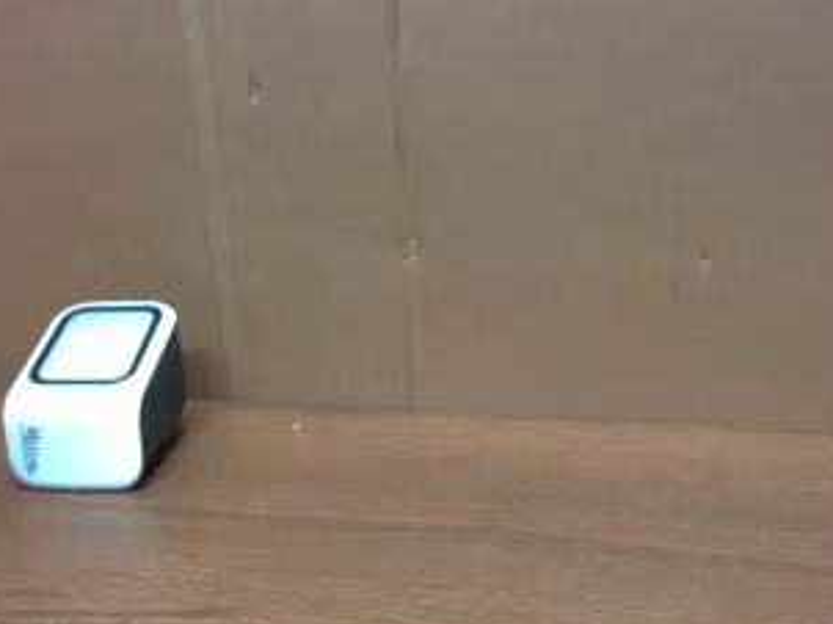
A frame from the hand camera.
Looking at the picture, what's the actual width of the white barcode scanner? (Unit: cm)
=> Around 10.9 cm
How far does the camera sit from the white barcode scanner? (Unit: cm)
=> Around 54.9 cm
